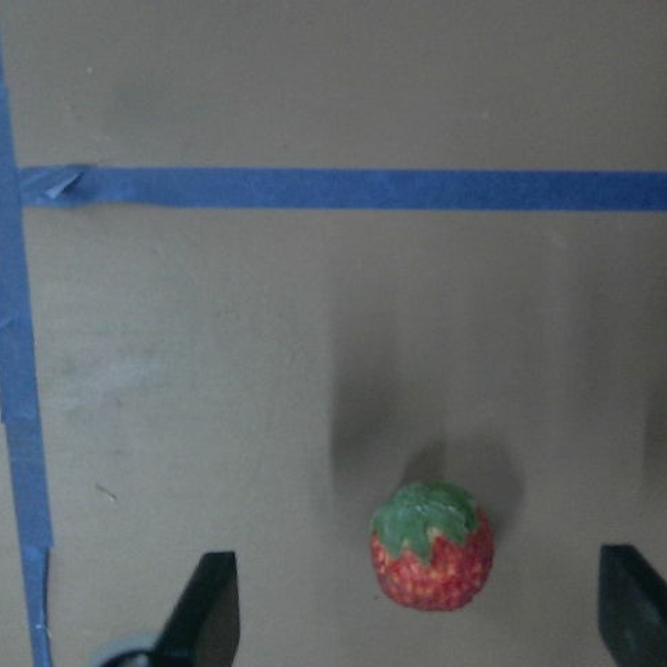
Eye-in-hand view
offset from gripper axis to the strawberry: Right 0.00 m, then up 0.01 m.
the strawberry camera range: 0.16 m.
